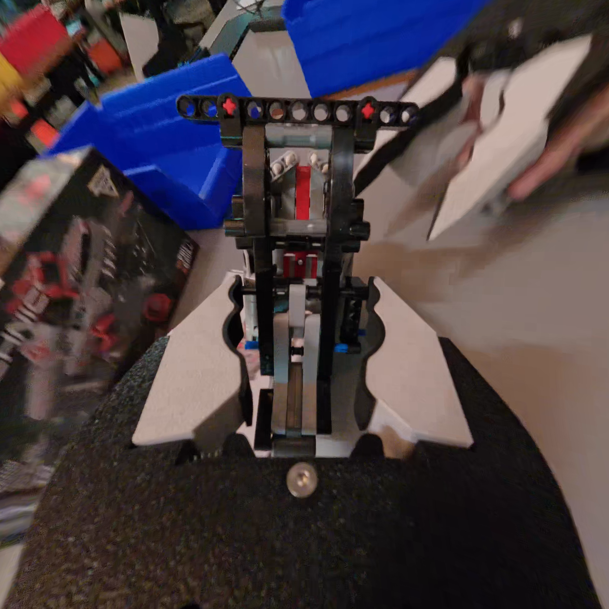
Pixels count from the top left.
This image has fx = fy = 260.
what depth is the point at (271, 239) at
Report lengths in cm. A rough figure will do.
~11cm
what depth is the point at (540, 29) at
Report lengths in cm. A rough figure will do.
~13cm
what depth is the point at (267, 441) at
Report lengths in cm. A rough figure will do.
~13cm
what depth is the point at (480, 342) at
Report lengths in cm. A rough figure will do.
~19cm
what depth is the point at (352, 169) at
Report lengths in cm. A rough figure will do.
~10cm
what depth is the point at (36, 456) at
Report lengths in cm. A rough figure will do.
~18cm
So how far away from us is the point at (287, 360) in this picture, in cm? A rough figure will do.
~13cm
